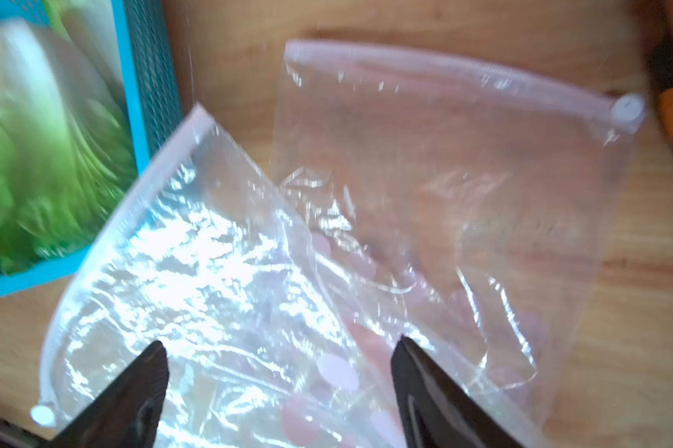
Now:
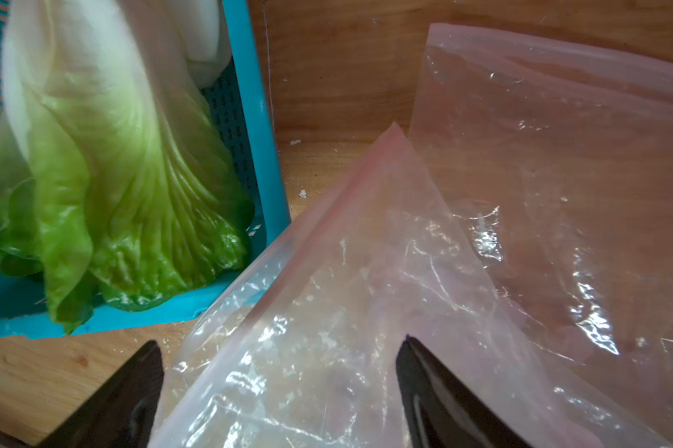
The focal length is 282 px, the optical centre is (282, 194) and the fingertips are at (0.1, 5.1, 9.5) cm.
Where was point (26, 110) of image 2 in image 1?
out of view
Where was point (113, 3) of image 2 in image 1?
[38, 46]
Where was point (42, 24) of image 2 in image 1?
out of view
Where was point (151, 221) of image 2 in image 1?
[61, 189]
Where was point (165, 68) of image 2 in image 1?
[84, 87]
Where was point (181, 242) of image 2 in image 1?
[83, 204]
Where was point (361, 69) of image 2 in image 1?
[255, 82]
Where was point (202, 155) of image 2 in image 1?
[109, 147]
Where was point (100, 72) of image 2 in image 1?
[28, 90]
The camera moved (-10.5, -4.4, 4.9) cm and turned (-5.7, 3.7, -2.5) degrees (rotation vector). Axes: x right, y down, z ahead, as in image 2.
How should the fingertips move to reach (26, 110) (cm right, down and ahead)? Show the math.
Same point in image 1: out of view, so can't triangulate
Depth by eye: about 13.4 cm
Right of the camera: about -12.2 cm
Down from the camera: about -3.7 cm
Offset = (right, down, depth) - fingertips = (-12.2, -3.7, 13.4) - (0.1, 5.1, 9.5) = (-12.3, -8.8, 3.9) cm
If I closed now, would that point be between the fingertips? no
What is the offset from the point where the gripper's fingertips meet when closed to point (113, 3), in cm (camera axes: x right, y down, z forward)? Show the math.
Same point in image 1: (38, 46)
Lens distortion: small
Corrected for the turn = (38, 46) rotated by (5.7, -3.7, 2.5) degrees = (-5, -16)
Disparity in x = -5 - 113 = -118 px
Pixels from centre = -5 - 282 = -287 px
Depth = (focal length * move right - pixels from centre * move ahead) / disparity = (282 * (-10.5) - (-287) * 4.9) / (-118) = (-2961 - (-1406.3)) / (-118) = -1554.7 / (-118) = 13.2 cm
Right of the camera: about -8.0 cm
Down from the camera: about -8.4 cm
Offset = (right, down, depth) - fingertips = (-8.0, -8.4, 13.2) - (0.1, 5.1, 9.5) = (-8.1, -13.5, 3.7) cm
If I closed now, would that point be between the fingertips? no
